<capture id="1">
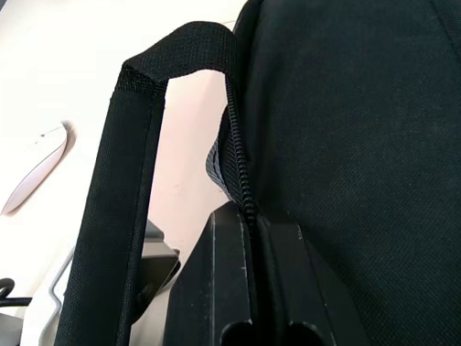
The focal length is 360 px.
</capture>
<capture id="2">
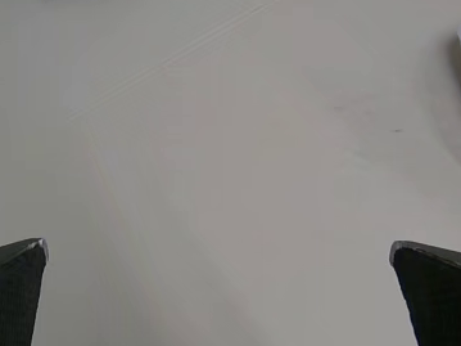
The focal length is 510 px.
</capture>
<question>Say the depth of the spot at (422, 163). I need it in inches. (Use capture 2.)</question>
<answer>11.3 in</answer>
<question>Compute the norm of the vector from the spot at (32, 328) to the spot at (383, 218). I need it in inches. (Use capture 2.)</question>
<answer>8.6 in</answer>
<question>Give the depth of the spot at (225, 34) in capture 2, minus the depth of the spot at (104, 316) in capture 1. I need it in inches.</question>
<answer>11.7 in</answer>
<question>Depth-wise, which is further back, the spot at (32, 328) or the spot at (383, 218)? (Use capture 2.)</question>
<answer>The spot at (383, 218)</answer>
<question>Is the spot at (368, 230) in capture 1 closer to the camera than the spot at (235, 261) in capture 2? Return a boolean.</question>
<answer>True</answer>
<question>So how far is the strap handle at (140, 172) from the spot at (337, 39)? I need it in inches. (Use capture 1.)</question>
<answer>3.5 in</answer>
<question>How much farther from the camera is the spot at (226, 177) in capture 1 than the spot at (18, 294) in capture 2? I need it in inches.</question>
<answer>1.1 in</answer>
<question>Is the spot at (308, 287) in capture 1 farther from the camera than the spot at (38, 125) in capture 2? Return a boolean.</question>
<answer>False</answer>
